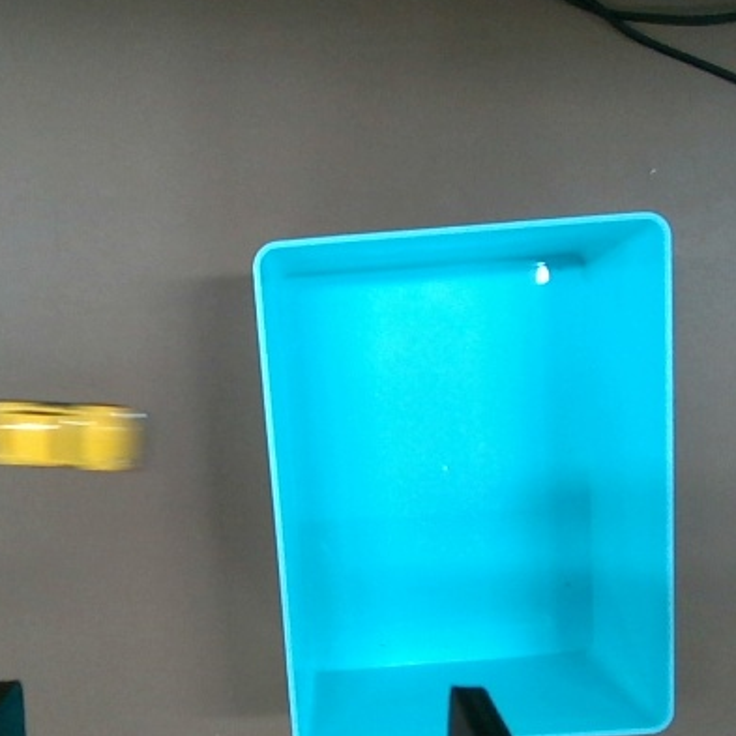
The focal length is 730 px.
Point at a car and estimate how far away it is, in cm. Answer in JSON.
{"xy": [57, 439], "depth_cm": 51.0}
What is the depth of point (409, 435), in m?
0.523
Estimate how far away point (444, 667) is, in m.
0.539
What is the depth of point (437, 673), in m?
0.535
